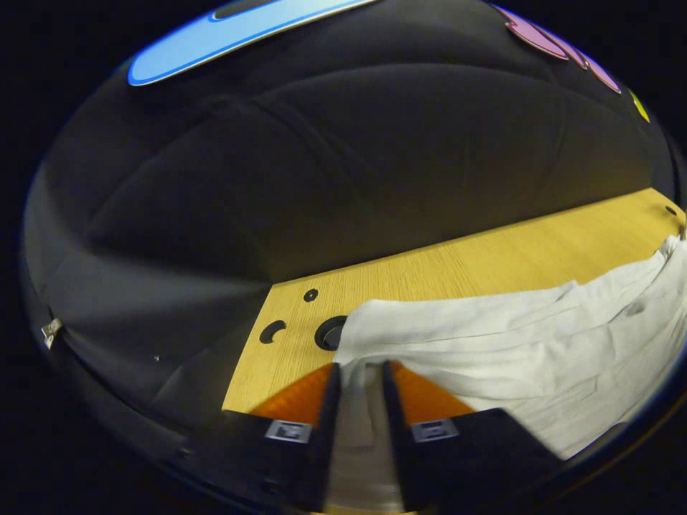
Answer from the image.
distance between the white trousers near (547, 344) and the bench near (476, 265):
0.150 m
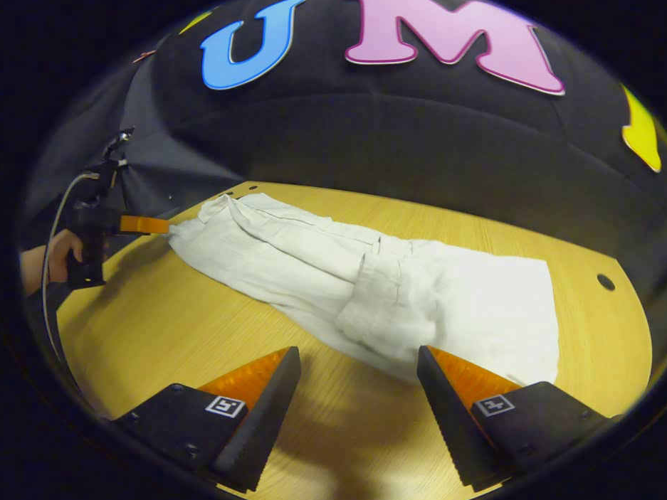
distance between pixel (491, 244) and the trousers near (371, 291):
0.274 m
